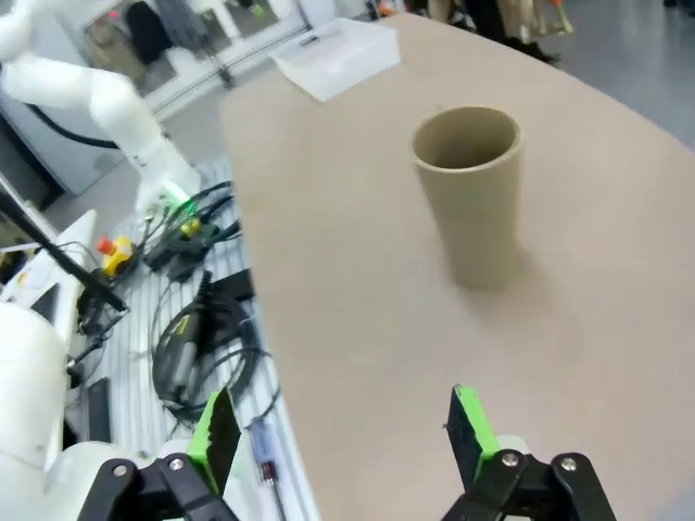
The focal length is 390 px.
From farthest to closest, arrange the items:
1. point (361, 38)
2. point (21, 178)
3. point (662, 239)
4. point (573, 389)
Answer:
point (21, 178) > point (361, 38) > point (662, 239) > point (573, 389)

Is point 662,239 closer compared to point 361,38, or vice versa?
point 662,239

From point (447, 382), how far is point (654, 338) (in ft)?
0.651

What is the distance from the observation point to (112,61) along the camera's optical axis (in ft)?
9.439

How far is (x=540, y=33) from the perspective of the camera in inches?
86.18

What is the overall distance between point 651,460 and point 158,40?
165.34 inches

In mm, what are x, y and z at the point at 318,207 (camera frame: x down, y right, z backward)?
(-91, -42, -530)

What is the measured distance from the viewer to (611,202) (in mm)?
370

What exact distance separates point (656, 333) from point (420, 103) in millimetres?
498

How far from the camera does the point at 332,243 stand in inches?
18.84

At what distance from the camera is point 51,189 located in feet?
12.964

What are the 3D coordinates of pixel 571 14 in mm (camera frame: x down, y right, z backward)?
(-2117, 1810, -2336)

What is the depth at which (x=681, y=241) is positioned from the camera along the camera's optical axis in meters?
0.310

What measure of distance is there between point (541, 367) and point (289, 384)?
0.239 meters

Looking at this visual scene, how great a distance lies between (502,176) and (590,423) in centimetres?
20.9

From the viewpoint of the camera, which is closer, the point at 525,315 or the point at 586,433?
the point at 586,433

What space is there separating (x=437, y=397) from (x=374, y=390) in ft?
0.192

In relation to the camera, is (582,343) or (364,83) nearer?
(582,343)

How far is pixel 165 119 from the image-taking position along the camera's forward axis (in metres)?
3.660

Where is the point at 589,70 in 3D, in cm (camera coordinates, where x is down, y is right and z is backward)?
(-123.8, 145.1, -184.4)

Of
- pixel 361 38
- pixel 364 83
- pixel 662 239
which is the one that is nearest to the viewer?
pixel 662 239

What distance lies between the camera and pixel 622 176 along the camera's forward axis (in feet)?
1.258

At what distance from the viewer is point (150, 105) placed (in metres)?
3.518
